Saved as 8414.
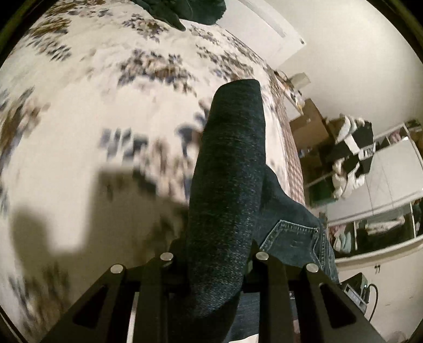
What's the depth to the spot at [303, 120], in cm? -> 149
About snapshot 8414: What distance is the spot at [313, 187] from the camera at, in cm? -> 186
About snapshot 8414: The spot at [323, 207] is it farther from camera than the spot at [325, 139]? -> yes
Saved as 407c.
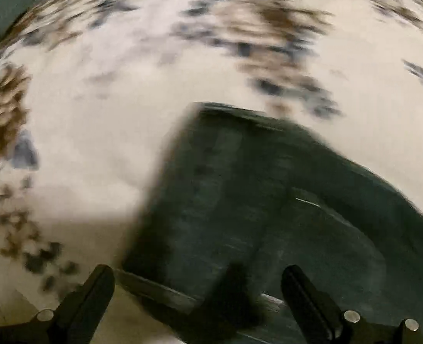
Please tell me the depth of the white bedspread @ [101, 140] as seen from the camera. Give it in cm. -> 22
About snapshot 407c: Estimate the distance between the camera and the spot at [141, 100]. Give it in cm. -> 23
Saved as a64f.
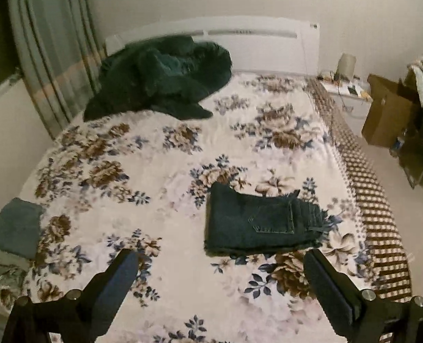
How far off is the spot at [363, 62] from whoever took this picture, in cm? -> 129
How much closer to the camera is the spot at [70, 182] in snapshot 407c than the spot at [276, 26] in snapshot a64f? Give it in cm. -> 104
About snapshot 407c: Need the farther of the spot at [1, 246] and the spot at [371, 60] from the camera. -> spot at [371, 60]
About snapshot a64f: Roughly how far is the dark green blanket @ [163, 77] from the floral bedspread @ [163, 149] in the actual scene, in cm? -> 45
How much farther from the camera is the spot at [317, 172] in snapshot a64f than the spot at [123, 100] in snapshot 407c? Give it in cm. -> 47
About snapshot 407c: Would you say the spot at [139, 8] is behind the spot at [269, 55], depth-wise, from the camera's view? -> yes
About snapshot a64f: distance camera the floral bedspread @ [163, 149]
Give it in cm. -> 85
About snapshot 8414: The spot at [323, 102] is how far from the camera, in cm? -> 151
